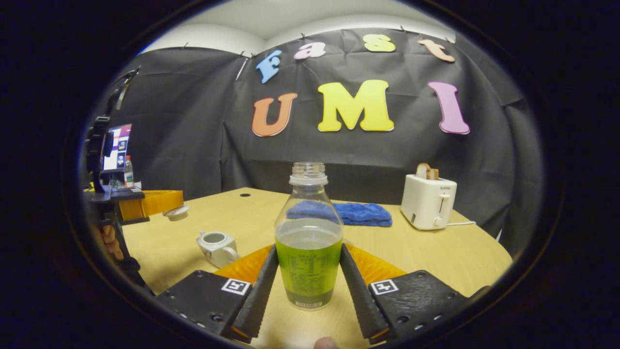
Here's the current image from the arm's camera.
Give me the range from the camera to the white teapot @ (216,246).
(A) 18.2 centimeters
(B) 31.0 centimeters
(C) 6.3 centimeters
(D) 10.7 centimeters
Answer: (A)
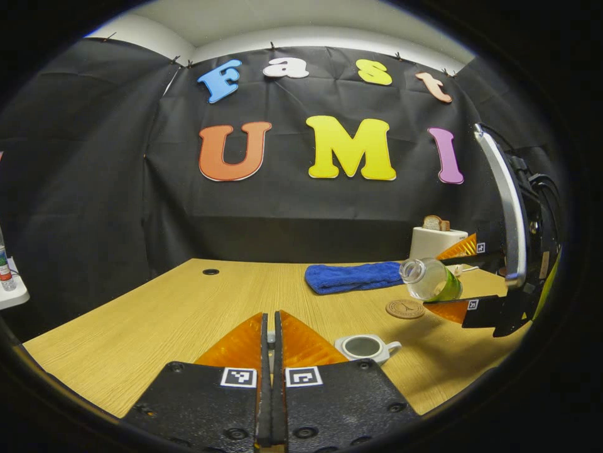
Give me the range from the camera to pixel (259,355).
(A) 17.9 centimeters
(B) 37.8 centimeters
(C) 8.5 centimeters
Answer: (C)
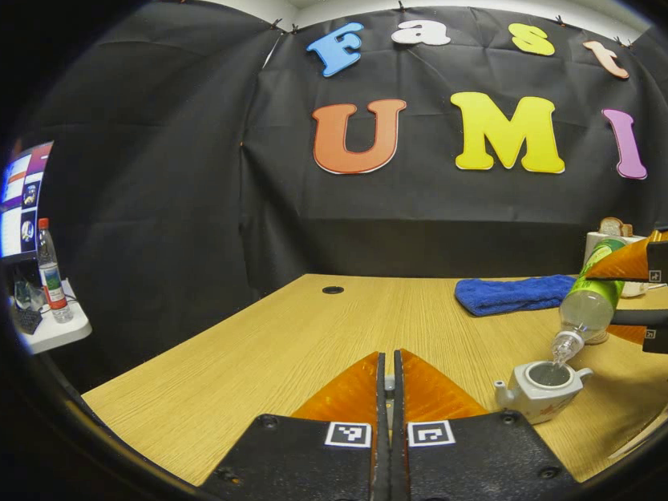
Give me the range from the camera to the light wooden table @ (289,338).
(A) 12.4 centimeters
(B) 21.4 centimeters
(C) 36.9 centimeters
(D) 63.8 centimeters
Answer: (C)
